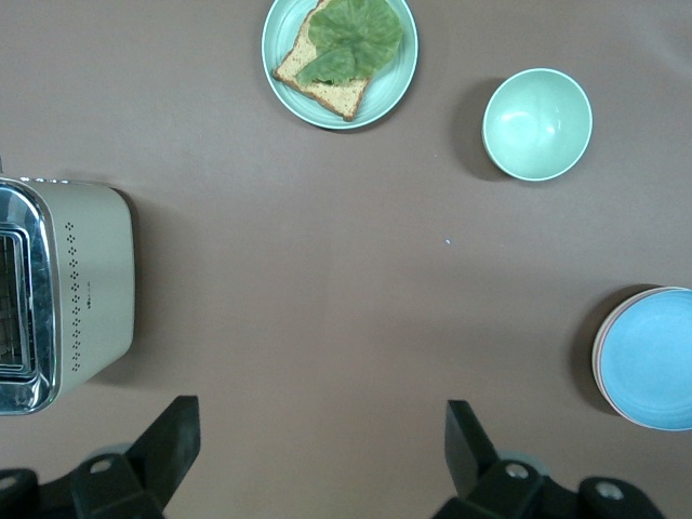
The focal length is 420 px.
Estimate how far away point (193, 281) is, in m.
0.593
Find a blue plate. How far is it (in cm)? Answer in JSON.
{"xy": [642, 359], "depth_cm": 59.1}
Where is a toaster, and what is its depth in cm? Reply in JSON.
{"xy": [66, 229], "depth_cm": 44.1}
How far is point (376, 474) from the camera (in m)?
0.632
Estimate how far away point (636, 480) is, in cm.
63.2
